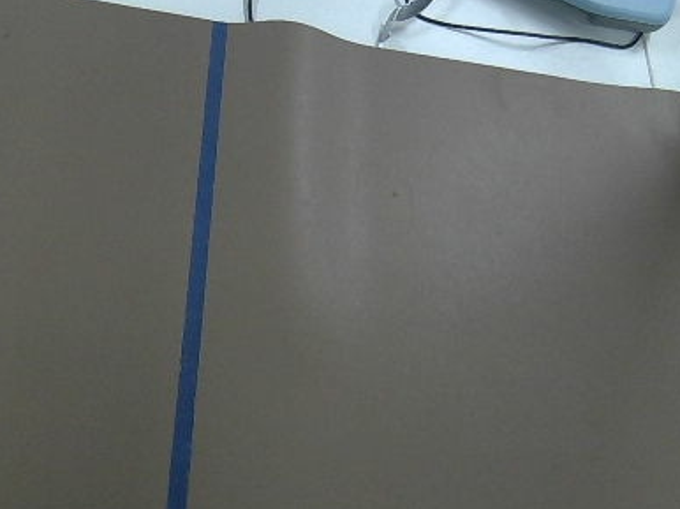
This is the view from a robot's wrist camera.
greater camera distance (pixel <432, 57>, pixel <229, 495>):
pixel <432, 57>
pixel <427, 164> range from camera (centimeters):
53.7
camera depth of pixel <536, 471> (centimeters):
46.6
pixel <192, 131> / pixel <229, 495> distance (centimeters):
22.1
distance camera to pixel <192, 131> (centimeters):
50.5
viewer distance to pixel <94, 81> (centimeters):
50.2
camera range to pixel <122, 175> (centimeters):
48.0
